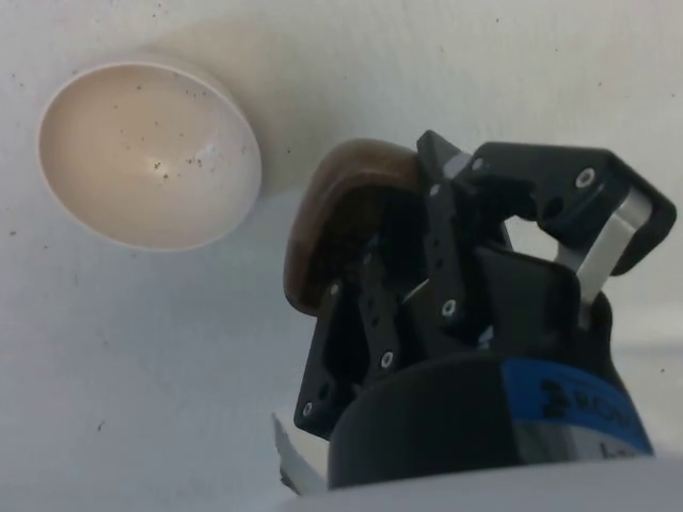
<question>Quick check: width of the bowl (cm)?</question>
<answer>11.6</answer>
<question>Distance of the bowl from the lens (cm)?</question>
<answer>40.8</answer>
